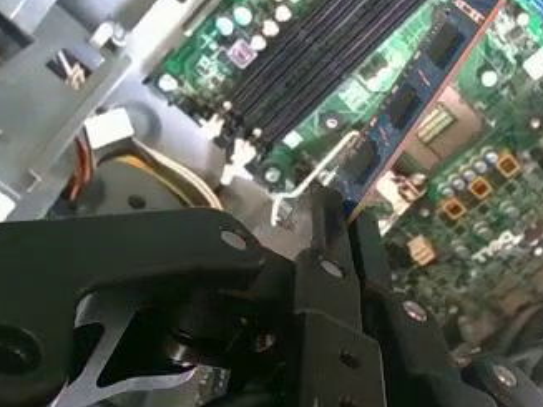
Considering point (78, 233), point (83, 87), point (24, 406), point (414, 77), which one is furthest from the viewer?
point (83, 87)

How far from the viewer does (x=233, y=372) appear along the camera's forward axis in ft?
0.355

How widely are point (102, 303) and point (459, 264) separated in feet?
1.047

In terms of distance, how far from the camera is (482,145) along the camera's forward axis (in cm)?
34.3

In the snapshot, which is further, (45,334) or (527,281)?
(527,281)

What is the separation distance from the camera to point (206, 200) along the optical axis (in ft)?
1.204

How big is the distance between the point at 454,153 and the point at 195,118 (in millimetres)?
136

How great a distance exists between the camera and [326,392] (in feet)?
0.261

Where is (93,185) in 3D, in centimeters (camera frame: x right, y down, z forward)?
(-10.0, -1.0, 37.8)

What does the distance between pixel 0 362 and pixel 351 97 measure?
0.283 metres

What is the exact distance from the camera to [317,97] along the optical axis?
0.330m

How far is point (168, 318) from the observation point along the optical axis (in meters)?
0.105

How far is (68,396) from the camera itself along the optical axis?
9.1 centimetres

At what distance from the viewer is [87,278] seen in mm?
86

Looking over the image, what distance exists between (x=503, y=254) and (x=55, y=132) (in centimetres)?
25.5

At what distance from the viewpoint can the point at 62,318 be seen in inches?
3.04

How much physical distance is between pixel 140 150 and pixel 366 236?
230 millimetres

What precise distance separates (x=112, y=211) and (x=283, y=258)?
27.8 cm

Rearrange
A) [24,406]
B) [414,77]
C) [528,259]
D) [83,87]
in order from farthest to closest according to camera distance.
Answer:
1. [528,259]
2. [83,87]
3. [414,77]
4. [24,406]

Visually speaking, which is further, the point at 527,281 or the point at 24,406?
the point at 527,281

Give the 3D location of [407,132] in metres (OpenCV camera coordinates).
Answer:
(0.031, -0.016, 0.150)

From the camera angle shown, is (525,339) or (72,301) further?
(525,339)

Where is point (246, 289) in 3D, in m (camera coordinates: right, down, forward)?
(-0.004, 0.014, 0.109)
